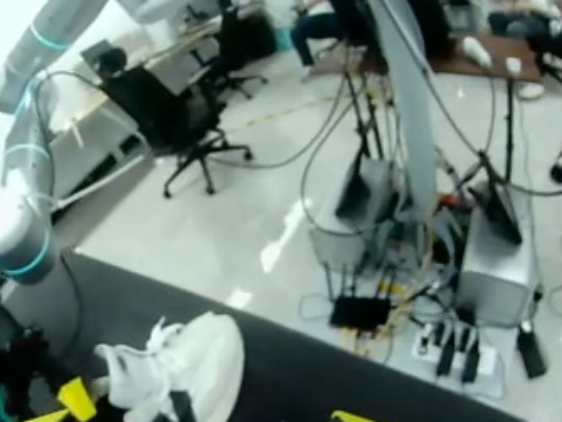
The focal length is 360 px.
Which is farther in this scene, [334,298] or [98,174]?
[98,174]

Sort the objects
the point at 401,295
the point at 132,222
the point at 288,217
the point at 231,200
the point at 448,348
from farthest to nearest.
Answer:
the point at 132,222
the point at 231,200
the point at 288,217
the point at 401,295
the point at 448,348

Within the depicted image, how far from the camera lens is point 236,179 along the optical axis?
2.305 m

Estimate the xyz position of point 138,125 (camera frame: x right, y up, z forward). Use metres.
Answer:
(-0.849, 0.563, 2.050)

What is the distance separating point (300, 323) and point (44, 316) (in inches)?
33.28

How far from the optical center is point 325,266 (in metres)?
1.284

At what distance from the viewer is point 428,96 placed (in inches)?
33.56

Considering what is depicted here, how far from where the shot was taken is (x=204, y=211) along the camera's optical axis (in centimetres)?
213.8

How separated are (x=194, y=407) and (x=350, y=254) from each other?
0.913 meters

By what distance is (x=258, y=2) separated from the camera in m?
4.242

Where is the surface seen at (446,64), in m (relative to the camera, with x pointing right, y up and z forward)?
(0.544, 0.483, 0.987)

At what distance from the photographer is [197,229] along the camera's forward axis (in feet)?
6.585

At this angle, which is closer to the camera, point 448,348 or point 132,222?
point 448,348

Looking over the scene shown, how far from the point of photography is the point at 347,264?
4.015 feet

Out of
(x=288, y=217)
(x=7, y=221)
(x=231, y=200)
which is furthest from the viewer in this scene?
(x=231, y=200)

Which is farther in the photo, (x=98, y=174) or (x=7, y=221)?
(x=98, y=174)

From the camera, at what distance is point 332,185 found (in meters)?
1.942

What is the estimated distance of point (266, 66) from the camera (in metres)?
4.134

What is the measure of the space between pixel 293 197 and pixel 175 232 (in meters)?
0.732

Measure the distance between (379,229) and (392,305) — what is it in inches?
9.96

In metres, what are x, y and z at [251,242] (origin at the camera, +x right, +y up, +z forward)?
(-0.147, -0.159, 1.767)

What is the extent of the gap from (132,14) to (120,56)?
1.534 metres

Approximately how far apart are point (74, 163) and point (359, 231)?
2990 mm
